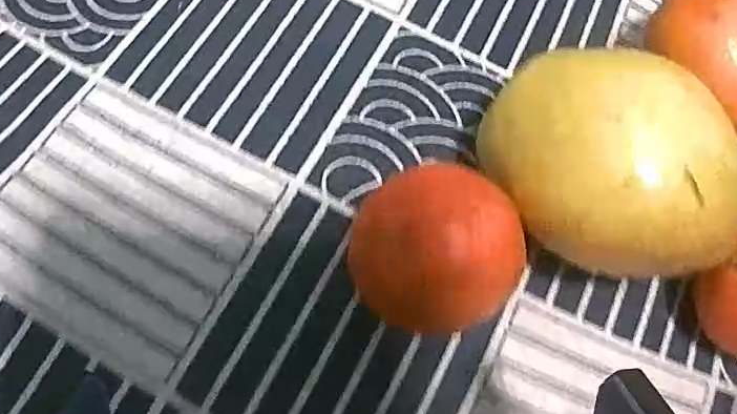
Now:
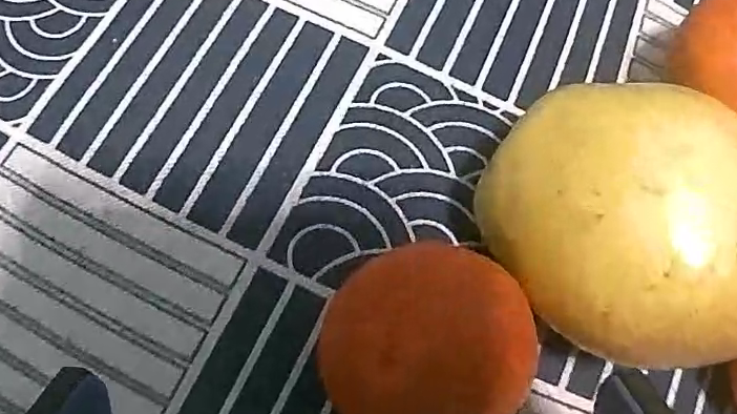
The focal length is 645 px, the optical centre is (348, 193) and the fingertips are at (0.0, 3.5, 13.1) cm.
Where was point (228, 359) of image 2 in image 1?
[271, 262]
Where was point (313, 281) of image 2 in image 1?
[342, 204]
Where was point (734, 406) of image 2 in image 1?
[699, 330]
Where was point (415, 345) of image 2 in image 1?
[425, 246]
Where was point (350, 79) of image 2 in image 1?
[376, 46]
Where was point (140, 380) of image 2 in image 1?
[195, 278]
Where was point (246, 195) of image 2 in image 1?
[288, 134]
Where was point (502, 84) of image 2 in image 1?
[503, 55]
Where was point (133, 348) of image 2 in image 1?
[190, 252]
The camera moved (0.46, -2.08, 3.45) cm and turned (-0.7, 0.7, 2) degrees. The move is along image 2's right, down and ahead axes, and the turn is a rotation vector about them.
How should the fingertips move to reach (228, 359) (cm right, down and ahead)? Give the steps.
Match in image 1: (271, 262)
Lens distortion: small
Corrected for the turn = (271, 262) rotated by (0.7, -0.7, -2) degrees = (265, 257)
Parallax in y = 257 - 359 = -102 px
Pixels from centre = 257 - 193 = 64 px
Depth = (focal length × move down - pixels from centre × move ahead) / parallax = (645 × (-2.08) - 64 × 3.45) / (-102) = (-1341.6 - 220.8) / (-102) = -1562.4 / (-102) = 15.3 cm
Right of the camera ≈ -3.0 cm
Down from the camera ≈ 4.1 cm
From the fingertips = (right, down, depth) - fingertips = (-3.0, 4.1, 15.3) - (0.0, 3.5, 13.1) = (-3.0, 0.6, 2.2) cm
Would the fingertips close on that exact spot? no
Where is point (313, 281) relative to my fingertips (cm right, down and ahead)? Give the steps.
Match in image 1: (342, 204)
Lens distortion: small
Corrected for the turn = (342, 204) rotated by (0.7, -0.7, -2) degrees = (334, 196)
Parallax in y = 196 - 281 = -85 px
Pixels from centre = 196 - 193 = 3 px
Depth = (focal length × move down - pixels from centre × move ahead) / parallax = (645 × (-2.08) - 3 × 3.45) / (-85) = (-1341.6 - 10.35) / (-85) = -1351.95 / (-85) = 15.9 cm
Right of the camera = (x - centre x) × depth / focal length = (313 - 348) × 15.9 / 645 = -0.9 cm
Down from the camera = (y - centre y) × depth / focal length = (281 - 193) × 15.9 / 645 = 2.2 cm
From the fingertips = (right, down, depth) - fingertips = (-0.9, 2.2, 15.9) - (0.0, 3.5, 13.1) = (-0.9, -1.3, 2.8) cm
Would the fingertips close on that exact spot? no
